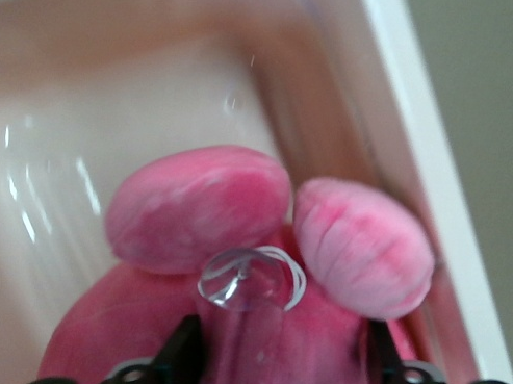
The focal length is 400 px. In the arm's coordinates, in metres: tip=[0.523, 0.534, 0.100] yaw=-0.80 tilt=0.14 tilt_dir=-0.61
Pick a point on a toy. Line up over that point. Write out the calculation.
Toy: at (286, 376)
Where the gripper would land: (289, 337)
Error right in the picture ~ -0.003 m
Error up in the picture ~ 0.000 m
Picture right, in the arm's axes = (cos(yaw), sin(yaw)) = (cos(-0.80), sin(-0.80)) = (0.697, -0.717)
Picture up, in the arm's axes = (-sin(yaw), cos(yaw)) = (0.717, 0.697)
Move = error right * picture right + error up * picture up = -0.003 * (0.697, -0.717) + 0.000 * (0.717, 0.697) = (-0.002, 0.002) m
New position = tip + move = (0.523, 0.534) + (-0.002, 0.002) = (0.521, 0.536) m
Distance to move = sqrt((-0.002)**2 + 0.002**2) = 0.003 m
Already lined up (within 0.02 m)? 0.003 < 0.02, so yes
